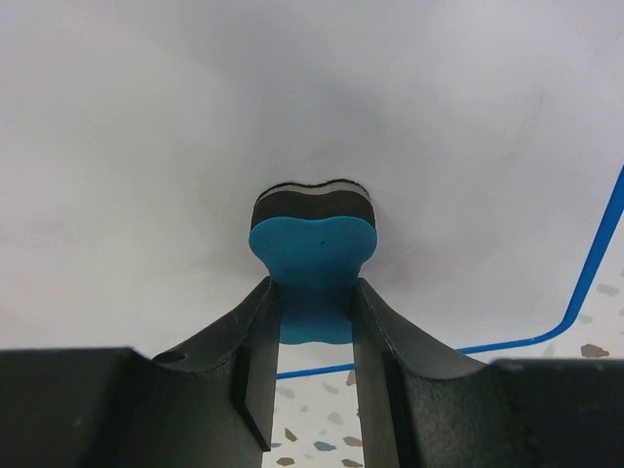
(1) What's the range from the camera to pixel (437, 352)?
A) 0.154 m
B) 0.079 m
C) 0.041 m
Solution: B) 0.079 m
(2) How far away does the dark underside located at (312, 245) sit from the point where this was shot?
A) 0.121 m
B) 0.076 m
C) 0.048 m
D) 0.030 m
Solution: A) 0.121 m
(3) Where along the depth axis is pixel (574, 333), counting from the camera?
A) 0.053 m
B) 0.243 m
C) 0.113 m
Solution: B) 0.243 m
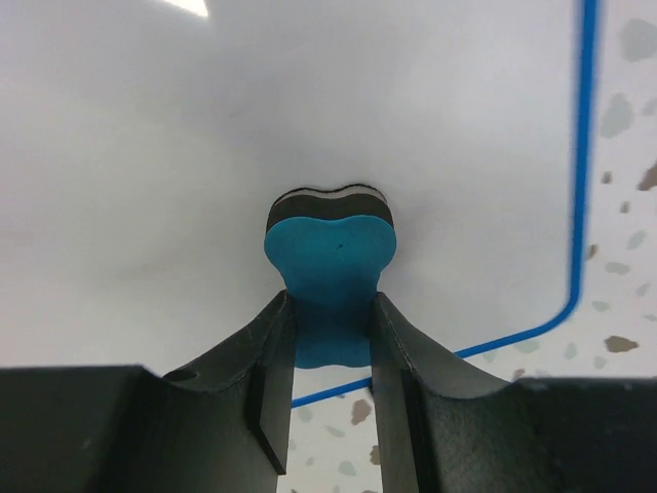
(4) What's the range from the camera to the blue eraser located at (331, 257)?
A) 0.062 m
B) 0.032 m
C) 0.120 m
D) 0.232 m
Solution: C) 0.120 m
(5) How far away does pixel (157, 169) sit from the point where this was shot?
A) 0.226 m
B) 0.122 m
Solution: B) 0.122 m
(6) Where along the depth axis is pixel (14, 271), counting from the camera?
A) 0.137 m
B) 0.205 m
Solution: A) 0.137 m
